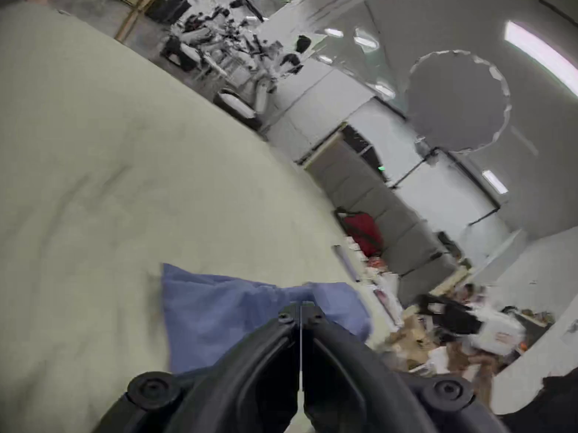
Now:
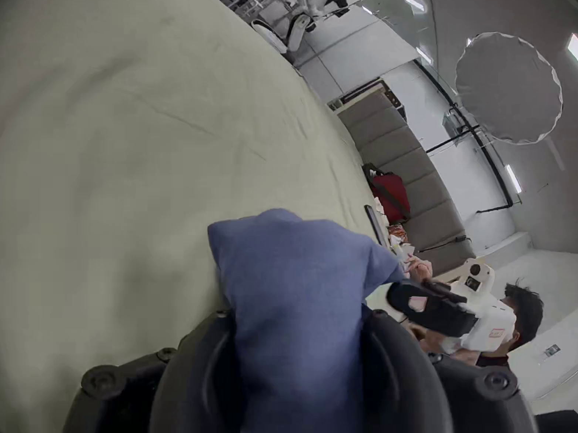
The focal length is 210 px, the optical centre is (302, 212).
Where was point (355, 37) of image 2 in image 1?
[315, 89]
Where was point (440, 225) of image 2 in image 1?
[414, 248]
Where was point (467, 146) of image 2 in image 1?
[442, 165]
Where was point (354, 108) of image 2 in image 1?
[320, 158]
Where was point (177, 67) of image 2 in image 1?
[154, 166]
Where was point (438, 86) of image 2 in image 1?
[402, 116]
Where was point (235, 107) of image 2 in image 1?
[197, 188]
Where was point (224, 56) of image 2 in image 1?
[188, 147]
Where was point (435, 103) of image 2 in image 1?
[404, 132]
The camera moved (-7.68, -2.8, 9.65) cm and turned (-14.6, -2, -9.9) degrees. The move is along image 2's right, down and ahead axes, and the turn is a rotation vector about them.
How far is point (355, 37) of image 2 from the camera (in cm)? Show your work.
In image 1: (315, 89)
Lens distortion: too large to triangulate
Estimated depth ≈ 242.0 cm
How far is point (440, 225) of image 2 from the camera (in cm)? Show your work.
In image 1: (414, 248)
Lens distortion: too large to triangulate
Estimated depth ≈ 86.6 cm
